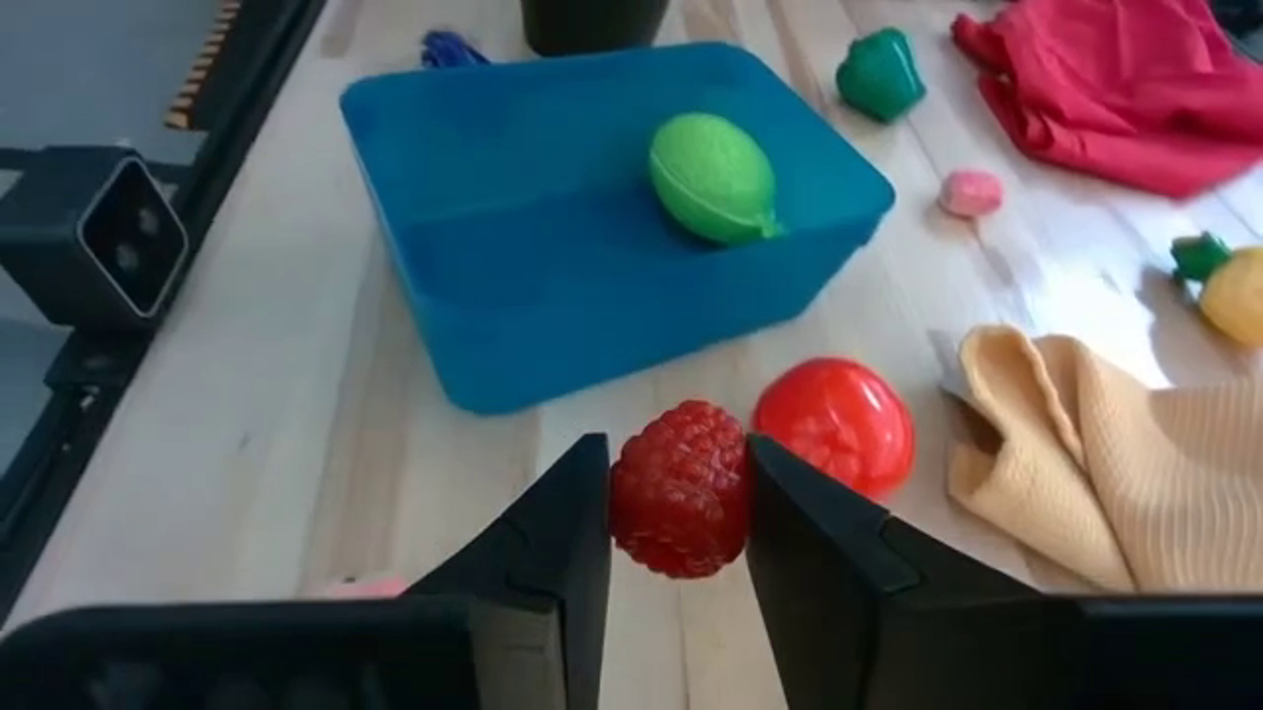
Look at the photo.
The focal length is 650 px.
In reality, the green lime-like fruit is 53 mm wide.
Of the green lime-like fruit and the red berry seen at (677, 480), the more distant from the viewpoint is the green lime-like fruit.
